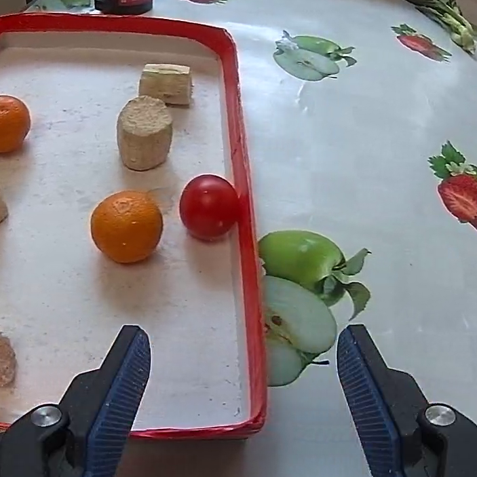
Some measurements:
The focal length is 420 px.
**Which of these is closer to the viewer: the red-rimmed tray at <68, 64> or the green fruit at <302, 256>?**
green fruit

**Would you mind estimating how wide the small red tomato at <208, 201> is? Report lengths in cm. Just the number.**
3.0

